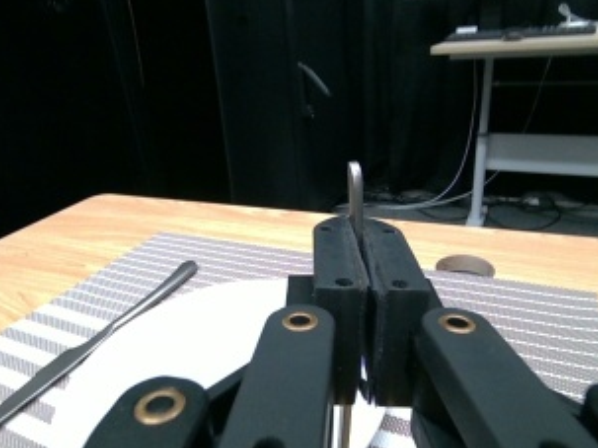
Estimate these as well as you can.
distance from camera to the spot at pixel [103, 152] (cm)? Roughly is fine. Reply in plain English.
In camera coordinates, the spot at pixel [103, 152] has a depth of 147 cm.
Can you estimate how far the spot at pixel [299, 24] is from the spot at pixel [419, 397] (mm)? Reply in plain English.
From the spot at pixel [419, 397] to the spot at pixel [299, 24] it is 1545 mm.
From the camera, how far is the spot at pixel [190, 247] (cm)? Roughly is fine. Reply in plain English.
In this image, the depth of the spot at pixel [190, 247] is roughly 47 cm.
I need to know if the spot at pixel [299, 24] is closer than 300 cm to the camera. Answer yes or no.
yes
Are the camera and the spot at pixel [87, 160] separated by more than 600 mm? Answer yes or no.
yes
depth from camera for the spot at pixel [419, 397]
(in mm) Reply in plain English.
Along the camera's viewing axis, the spot at pixel [419, 397] is 73 mm out.
